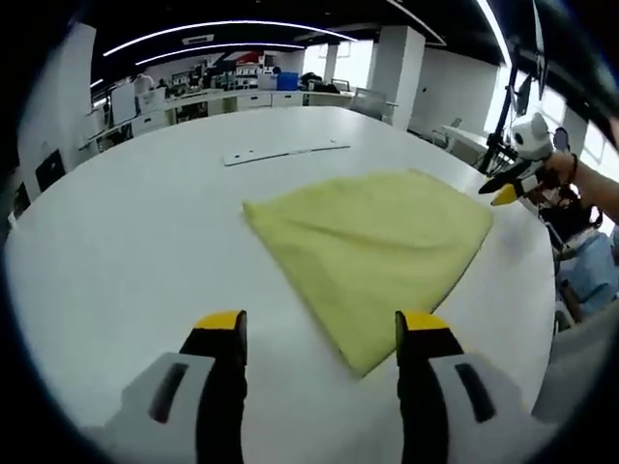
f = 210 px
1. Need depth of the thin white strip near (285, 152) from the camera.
15.1 in
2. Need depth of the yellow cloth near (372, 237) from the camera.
8.6 in
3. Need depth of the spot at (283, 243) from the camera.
8.0 in
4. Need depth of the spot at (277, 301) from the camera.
6.3 in
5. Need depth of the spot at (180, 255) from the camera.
7.0 in
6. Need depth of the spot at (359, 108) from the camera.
95.3 in
